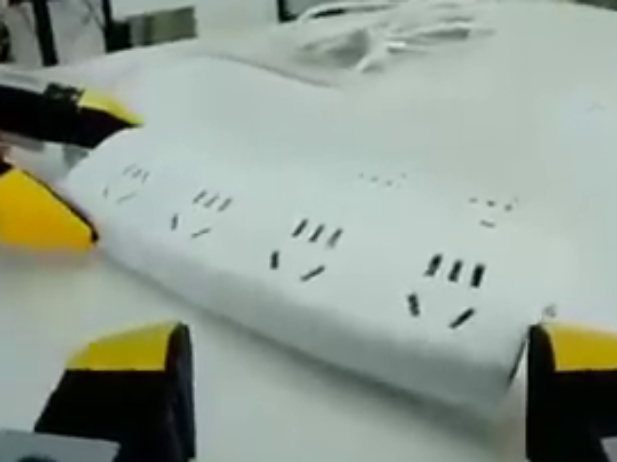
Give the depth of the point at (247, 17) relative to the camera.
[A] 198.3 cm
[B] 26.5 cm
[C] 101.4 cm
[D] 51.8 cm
A
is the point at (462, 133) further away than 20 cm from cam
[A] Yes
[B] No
A
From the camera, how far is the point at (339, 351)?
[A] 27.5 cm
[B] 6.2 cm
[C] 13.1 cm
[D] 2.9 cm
C
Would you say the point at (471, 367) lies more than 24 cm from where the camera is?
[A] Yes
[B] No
B
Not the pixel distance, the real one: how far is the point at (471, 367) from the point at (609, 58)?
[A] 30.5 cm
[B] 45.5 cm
B
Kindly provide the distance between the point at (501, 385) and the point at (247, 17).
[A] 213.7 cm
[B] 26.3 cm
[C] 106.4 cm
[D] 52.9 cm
A
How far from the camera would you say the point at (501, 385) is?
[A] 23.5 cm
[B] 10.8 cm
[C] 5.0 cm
B
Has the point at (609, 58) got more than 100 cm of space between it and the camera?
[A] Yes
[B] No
B
